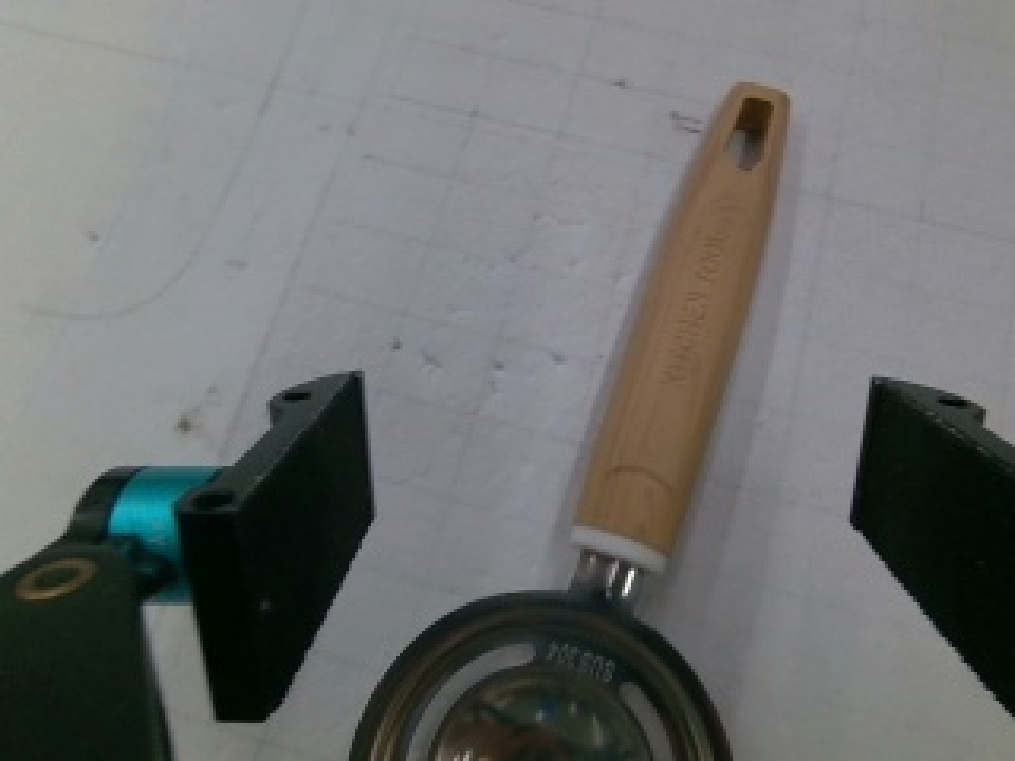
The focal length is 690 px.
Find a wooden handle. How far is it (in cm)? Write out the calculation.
Pixel: (670, 388)
Endpoints: (639, 307), (736, 337)
Apparent size = sqrt((736 - 639)**2 + (337 - 307)**2) = 102 px
Physical size ~ 2.2 cm
Distance from the camera = focal length * physical size / apparent size = 690 * 2.2 / 102 = 14.9 cm
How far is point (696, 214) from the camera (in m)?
0.159
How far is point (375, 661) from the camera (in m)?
0.147
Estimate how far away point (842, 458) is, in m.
0.159
